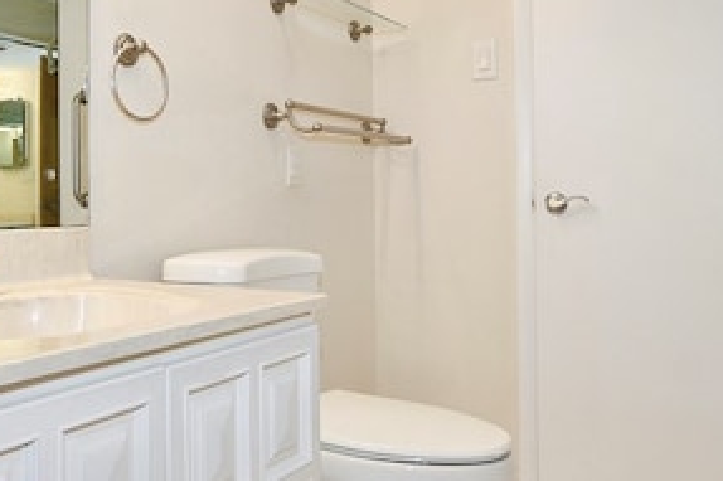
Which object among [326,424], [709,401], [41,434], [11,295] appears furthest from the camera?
[709,401]

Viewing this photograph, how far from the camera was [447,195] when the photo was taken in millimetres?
2475

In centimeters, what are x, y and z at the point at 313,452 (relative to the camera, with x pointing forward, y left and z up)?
(120, 8, -34)

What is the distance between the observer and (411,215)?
253 cm

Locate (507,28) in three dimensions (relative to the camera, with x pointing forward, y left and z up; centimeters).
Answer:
(236, -45, 67)

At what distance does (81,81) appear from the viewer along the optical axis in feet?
4.77

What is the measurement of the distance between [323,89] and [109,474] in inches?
63.8

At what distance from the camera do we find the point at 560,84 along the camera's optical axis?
2.29 meters

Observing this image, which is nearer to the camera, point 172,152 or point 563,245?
point 172,152

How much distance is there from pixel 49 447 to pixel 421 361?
1851mm

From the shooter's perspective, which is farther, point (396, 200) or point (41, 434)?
point (396, 200)

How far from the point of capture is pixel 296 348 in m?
1.16

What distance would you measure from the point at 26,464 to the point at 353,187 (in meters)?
1.79

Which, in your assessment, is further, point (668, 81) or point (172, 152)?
point (668, 81)

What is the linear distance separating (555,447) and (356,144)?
1120mm

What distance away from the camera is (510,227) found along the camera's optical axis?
238 cm

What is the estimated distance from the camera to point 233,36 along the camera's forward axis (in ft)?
6.12

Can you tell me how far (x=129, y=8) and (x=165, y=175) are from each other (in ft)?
1.22

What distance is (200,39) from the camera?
1.75 meters

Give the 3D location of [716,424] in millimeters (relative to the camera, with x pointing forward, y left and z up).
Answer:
(2156, -953, -495)

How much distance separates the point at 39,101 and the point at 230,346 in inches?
28.8

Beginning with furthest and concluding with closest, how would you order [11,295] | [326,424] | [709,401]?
1. [709,401]
2. [326,424]
3. [11,295]

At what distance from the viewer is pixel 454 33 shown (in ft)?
7.99
